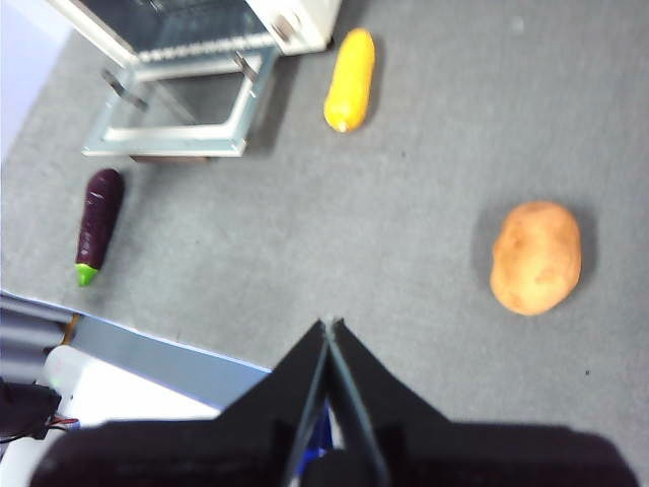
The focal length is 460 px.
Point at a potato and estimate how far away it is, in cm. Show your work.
Location: (537, 256)
Edges: (535, 201), (535, 315)
Size in the image = 315 - 201 = 114 px
Actual size ~ 9.0 cm
Depth = focal length * actual size / size in the image = 460 * 9.0 / 114 = 36.3 cm
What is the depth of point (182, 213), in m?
0.604
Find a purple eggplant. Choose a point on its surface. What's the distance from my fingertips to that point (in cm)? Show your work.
Where the fingertips would meet: at (332, 330), depth ~ 13.4 cm
Purple eggplant: at (98, 223), depth ~ 62.5 cm
Forward = object depth - fingertip depth = 62.5 - 13.4 = 49.1 cm
Right of the fingertips ~ -31.8 cm
Down from the fingertips ~ -5.1 cm
Straight-line distance = sqrt(forward**2 + right**2 + down**2) = sqrt(49.1**2 + (-31.8)**2 + (-5.1)**2) = 58.7 cm
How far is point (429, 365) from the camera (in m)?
0.408
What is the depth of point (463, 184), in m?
0.450
